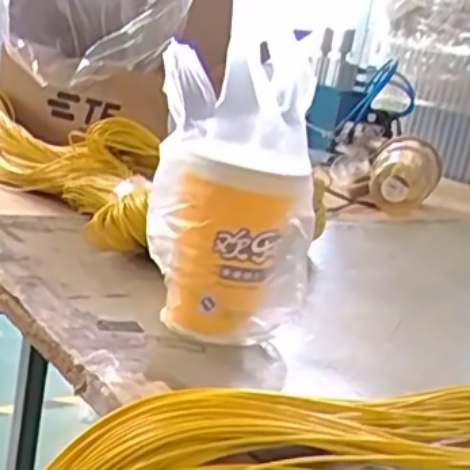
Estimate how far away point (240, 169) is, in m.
0.482
